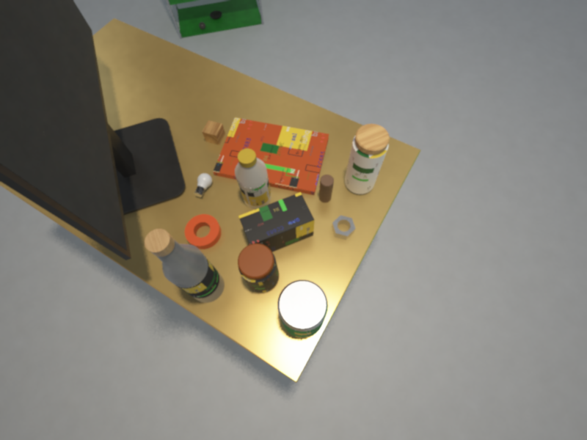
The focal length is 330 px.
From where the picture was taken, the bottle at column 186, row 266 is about 17.6 in away.
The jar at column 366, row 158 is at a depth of 21.9 in.
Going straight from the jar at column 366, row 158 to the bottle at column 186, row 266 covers 13.2 in.
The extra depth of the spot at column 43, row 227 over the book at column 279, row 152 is 33.0 in.
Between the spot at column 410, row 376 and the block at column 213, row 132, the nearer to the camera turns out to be the block at column 213, row 132.
